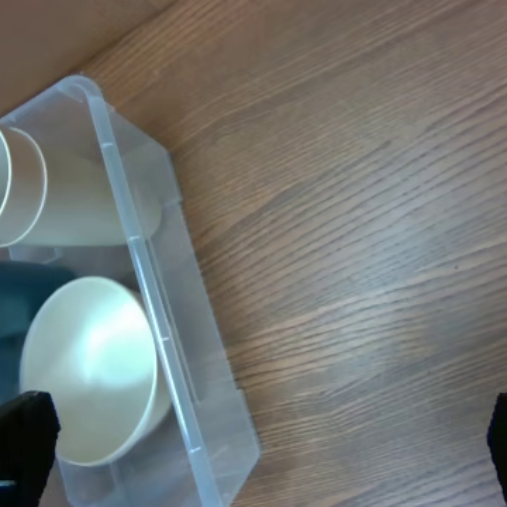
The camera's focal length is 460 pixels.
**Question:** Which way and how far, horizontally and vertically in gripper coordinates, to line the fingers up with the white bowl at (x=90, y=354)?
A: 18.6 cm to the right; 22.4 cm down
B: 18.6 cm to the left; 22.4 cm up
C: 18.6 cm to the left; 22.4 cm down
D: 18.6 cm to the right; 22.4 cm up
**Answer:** C: 18.6 cm to the left; 22.4 cm down

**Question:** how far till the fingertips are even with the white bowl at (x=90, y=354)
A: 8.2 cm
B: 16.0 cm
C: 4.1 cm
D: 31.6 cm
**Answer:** D: 31.6 cm

